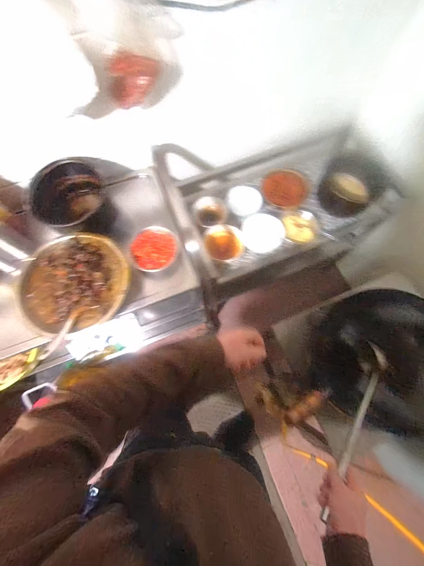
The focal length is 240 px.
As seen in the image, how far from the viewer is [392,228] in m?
1.070

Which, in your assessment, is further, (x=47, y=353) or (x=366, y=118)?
(x=366, y=118)

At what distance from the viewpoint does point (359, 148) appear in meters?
1.049

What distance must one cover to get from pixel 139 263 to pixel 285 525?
1.411m

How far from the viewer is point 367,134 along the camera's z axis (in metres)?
1.000

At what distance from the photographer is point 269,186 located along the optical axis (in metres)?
0.942

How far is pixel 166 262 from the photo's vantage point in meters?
0.726

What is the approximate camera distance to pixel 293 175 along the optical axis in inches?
36.81

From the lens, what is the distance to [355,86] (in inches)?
37.38

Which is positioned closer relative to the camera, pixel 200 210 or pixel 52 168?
pixel 52 168

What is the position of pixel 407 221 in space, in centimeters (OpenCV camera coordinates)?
(82.7, -26.0, 101.0)

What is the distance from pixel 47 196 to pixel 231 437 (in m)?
1.377

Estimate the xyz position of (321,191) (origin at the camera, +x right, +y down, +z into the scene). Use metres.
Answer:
(0.447, -0.372, 0.973)

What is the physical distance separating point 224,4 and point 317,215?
687 mm

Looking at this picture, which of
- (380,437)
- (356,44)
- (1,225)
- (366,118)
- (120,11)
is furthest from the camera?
(380,437)

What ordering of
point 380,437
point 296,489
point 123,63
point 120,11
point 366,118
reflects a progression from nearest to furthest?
1. point 120,11
2. point 123,63
3. point 366,118
4. point 296,489
5. point 380,437

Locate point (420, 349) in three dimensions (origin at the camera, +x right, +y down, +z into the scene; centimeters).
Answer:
(65.9, 21.1, 75.6)

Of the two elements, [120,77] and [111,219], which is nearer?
[120,77]

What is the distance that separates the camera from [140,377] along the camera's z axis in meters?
0.375

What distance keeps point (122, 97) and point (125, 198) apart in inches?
13.18

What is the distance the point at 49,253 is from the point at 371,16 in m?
1.283

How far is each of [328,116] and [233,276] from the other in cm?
85.2

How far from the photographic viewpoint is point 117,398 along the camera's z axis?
13.76 inches
